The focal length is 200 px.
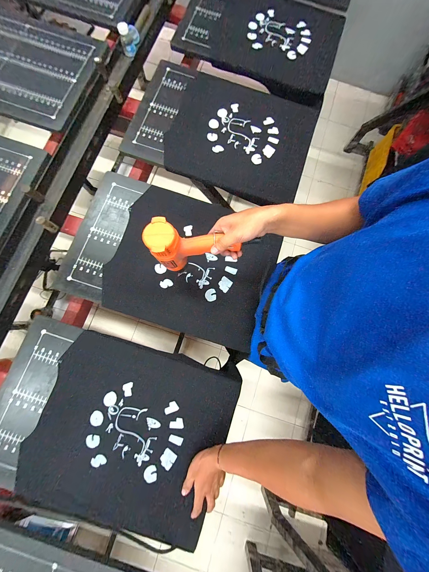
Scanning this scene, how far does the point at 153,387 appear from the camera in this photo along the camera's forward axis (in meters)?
0.54

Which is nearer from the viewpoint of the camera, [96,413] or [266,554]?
[96,413]

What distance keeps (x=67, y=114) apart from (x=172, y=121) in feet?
1.18

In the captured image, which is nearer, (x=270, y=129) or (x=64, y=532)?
(x=64, y=532)

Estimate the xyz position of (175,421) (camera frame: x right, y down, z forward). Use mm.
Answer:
(-104, 359, 519)

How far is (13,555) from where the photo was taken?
0.46 metres

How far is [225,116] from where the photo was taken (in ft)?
2.28

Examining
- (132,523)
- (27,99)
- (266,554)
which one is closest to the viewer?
(132,523)

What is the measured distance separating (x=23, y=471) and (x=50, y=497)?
92mm

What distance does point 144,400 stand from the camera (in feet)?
1.72

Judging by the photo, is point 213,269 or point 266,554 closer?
point 213,269

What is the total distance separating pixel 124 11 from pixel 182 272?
4.090ft

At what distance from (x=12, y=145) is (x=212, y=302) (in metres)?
0.83

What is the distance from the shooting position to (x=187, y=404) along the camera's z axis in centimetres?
53.5

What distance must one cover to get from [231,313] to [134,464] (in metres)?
0.45

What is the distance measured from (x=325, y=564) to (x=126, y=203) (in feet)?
5.99

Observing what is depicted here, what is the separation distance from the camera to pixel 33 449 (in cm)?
48.8

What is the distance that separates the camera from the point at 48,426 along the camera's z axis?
497 millimetres

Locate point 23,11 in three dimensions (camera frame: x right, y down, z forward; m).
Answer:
(-0.730, -1.047, 0.750)

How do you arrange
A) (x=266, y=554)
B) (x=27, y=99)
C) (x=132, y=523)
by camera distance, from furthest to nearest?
1. (x=266, y=554)
2. (x=27, y=99)
3. (x=132, y=523)

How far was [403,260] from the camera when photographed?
36.0 cm

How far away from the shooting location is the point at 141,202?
2.021 feet

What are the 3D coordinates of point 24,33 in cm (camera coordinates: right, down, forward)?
(-70.3, -93.5, 72.8)
